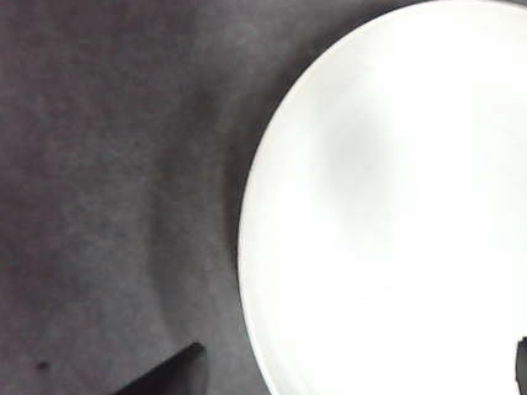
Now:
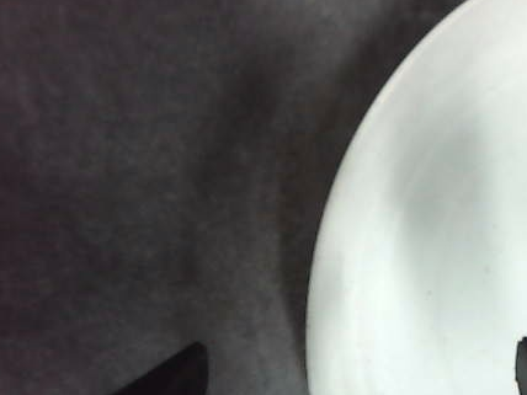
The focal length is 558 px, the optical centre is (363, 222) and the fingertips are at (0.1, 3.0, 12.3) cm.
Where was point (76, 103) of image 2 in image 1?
[77, 115]
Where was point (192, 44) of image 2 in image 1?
[158, 74]
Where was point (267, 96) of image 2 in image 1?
[211, 108]
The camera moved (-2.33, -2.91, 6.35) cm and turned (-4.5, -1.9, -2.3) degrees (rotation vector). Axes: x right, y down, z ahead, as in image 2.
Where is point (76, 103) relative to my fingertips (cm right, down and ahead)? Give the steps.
In image 1: (77, 115)
Lens distortion: small
With the camera's turn undone = (77, 115) rotated by (4.5, 1.9, 2.3) degrees = (100, 60)
Parallax in y = 60 - 103 = -43 px
Pixels from centre = 60 - 222 = -162 px
Depth = (focal length * move down - pixels from centre * move ahead) / parallax = (558 * (-2.91) - (-162) * 6.35) / (-43) = (-1623.78 - (-1028.7)) / (-43) = -595.08 / (-43) = 13.8 cm
Right of the camera = (x - centre x) * depth / focal length = (76 - 363) * 13.8 / 558 = -7.1 cm
Down from the camera = (y - centre y) * depth / focal length = (103 - 222) * 13.8 / 558 = -2.9 cm
From the fingertips = (right, down, depth) - fingertips = (-7.1, -2.9, 13.8) - (0.1, 3.0, 12.3) = (-7.2, -5.9, 1.5) cm
Would the fingertips close on that exact spot? no
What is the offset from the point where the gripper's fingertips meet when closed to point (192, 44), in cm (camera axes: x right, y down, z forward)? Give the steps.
In image 1: (158, 74)
Lens distortion: small
With the camera's turn undone = (158, 74) rotated by (4.5, 1.9, 2.3) degrees = (181, 20)
Parallax in y = 20 - 44 = -24 px
Pixels from centre = 20 - 222 = -202 px
Depth = (focal length * move down - pixels from centre * move ahead) / parallax = (558 * (-2.91) - (-202) * 6.35) / (-24) = (-1623.78 - (-1282.7)) / (-24) = -341.08 / (-24) = 14.2 cm
Right of the camera = (x - centre x) * depth / focal length = (192 - 363) * 14.2 / 558 = -4.4 cm
Down from the camera = (y - centre y) * depth / focal length = (44 - 222) * 14.2 / 558 = -4.5 cm
From the fingertips = (right, down, depth) - fingertips = (-4.4, -4.5, 14.2) - (0.1, 3.0, 12.3) = (-4.5, -7.5, 1.9) cm
Would the fingertips close on that exact spot? no
